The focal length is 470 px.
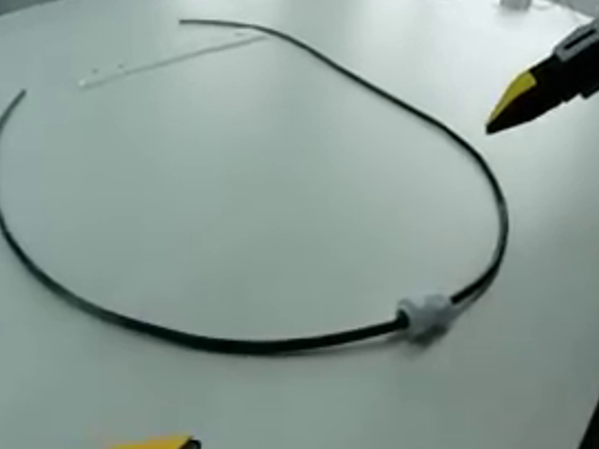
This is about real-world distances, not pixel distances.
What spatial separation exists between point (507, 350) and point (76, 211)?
1.036 ft

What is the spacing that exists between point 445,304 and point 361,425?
3.46 inches

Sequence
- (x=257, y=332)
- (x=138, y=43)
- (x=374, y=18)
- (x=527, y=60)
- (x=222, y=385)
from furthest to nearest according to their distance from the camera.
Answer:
(x=374, y=18) > (x=527, y=60) > (x=138, y=43) > (x=257, y=332) > (x=222, y=385)

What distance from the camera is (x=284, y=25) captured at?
74.2cm

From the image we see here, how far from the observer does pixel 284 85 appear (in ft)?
1.736

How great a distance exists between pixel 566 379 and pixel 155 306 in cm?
24.5

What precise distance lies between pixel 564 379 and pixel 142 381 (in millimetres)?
236

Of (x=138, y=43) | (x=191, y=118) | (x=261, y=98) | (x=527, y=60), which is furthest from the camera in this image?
(x=527, y=60)

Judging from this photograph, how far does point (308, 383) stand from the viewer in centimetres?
23.1

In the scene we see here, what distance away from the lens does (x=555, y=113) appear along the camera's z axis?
0.555 meters

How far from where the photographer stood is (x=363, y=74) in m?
0.583

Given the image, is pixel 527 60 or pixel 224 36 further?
pixel 527 60

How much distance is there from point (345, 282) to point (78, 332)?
16.8 centimetres

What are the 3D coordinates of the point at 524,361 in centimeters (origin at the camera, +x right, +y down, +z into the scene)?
(12.8, 8.1, 24.1)

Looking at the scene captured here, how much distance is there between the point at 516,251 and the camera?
1.054 feet

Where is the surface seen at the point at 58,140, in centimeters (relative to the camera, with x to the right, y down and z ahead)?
(-24.0, -7.9, 40.9)

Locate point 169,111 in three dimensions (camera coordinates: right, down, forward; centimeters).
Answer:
(-13.8, -11.3, 46.1)

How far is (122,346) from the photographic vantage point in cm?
24.2

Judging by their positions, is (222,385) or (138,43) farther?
(138,43)

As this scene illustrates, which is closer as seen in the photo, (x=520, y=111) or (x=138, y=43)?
(x=520, y=111)

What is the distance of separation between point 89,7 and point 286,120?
676 millimetres

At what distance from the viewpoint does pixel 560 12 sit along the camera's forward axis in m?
1.482

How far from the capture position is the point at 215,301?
271 millimetres
